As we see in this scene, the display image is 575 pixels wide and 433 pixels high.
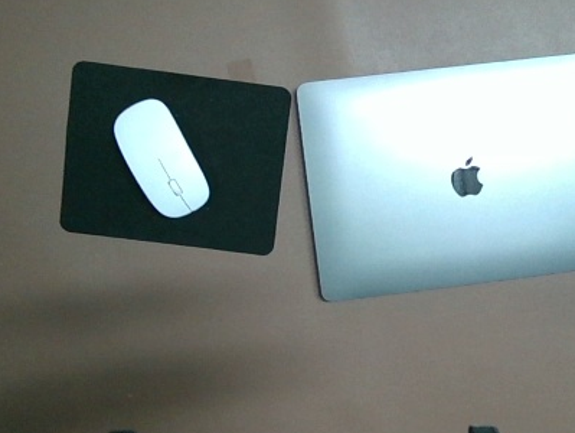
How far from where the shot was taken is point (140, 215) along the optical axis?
0.55m

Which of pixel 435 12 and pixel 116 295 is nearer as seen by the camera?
pixel 435 12

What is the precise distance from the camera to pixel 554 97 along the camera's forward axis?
1.710 ft

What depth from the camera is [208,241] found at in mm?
551

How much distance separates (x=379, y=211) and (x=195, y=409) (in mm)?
270

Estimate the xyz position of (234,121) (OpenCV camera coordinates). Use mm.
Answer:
(-49, -89, 541)

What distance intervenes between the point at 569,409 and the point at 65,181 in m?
0.55

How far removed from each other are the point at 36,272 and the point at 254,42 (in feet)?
1.00

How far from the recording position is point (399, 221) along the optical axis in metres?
0.54

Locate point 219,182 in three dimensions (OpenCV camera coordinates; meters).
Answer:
(-0.064, -0.032, 0.546)

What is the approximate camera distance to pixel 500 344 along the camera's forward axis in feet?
1.78

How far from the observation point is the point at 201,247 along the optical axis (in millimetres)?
552

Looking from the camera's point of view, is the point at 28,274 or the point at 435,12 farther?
the point at 28,274

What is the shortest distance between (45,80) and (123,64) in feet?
0.24

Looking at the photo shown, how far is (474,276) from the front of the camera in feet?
1.76

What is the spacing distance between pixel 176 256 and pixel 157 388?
13.5 cm

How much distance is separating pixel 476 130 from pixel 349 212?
0.15m

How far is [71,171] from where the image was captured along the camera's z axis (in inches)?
21.78

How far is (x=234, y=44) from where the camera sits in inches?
21.15

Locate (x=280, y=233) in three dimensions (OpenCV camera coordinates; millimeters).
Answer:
(-6, 16, 547)
